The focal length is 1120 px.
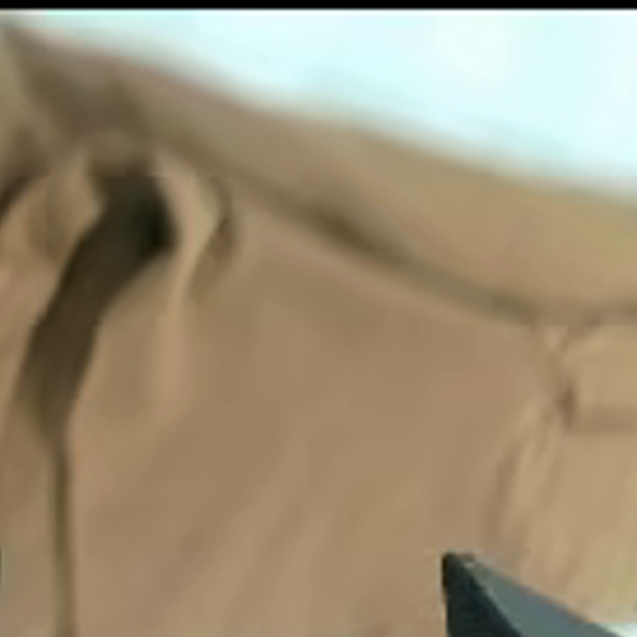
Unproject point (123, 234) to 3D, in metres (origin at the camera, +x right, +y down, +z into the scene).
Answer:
(-0.051, -0.022, 0.292)

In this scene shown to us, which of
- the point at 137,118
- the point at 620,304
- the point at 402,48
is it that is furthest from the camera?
the point at 620,304

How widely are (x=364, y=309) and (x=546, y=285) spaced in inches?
3.35

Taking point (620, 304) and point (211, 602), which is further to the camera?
point (620, 304)

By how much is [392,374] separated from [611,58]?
0.135 metres

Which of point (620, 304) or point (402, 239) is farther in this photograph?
point (620, 304)

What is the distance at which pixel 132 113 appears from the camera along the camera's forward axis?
0.941 ft

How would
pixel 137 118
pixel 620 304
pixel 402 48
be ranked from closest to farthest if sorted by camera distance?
1. pixel 137 118
2. pixel 402 48
3. pixel 620 304

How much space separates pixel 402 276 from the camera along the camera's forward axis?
1.179 ft

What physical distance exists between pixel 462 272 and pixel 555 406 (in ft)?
0.257

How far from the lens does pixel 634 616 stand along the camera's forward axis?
48.6cm

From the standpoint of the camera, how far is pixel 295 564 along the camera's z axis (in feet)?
1.164

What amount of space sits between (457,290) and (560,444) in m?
0.090

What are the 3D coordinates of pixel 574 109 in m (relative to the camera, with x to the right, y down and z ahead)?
(0.086, -0.070, 0.394)

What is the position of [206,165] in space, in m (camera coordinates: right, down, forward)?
(-0.030, -0.041, 0.304)

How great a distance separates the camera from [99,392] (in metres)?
0.298

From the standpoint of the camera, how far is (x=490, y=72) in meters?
0.364

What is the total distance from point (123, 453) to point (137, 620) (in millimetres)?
53

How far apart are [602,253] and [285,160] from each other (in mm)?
152

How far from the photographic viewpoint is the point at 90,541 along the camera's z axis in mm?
305

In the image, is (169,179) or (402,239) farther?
(402,239)

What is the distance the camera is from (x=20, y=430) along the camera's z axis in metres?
0.285

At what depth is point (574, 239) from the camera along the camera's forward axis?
409mm
